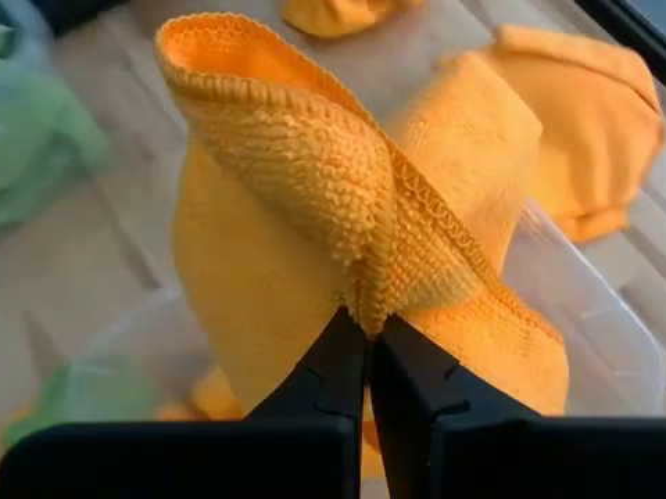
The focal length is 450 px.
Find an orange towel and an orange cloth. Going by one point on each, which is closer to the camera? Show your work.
Orange towel: pixel (333, 215), depth: about 9.8 cm
Orange cloth: pixel (579, 78), depth: about 37.2 cm
Compare the depths: 9.8 < 37.2
Closer: orange towel
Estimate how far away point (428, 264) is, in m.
0.107
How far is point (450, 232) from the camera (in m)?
0.108
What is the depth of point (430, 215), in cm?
10.5
